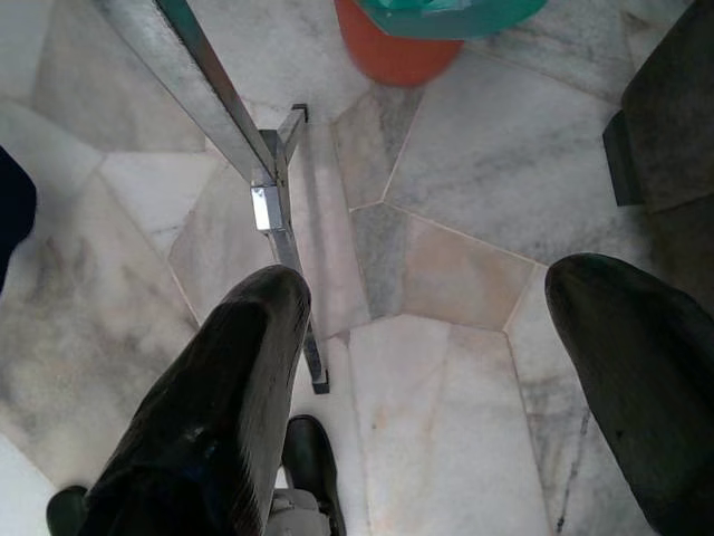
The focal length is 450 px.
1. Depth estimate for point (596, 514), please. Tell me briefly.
In camera coordinates, point (596, 514) has a depth of 0.646 m.
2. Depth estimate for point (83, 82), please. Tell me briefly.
In camera coordinates, point (83, 82) has a depth of 0.697 m.
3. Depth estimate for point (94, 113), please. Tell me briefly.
In camera coordinates, point (94, 113) has a depth of 0.692 m.
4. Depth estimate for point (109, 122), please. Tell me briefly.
In camera coordinates, point (109, 122) has a depth of 0.690 m.
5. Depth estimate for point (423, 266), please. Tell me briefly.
In camera coordinates, point (423, 266) has a depth of 0.673 m.
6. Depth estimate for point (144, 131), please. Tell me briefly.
In camera coordinates, point (144, 131) has a depth of 0.688 m.
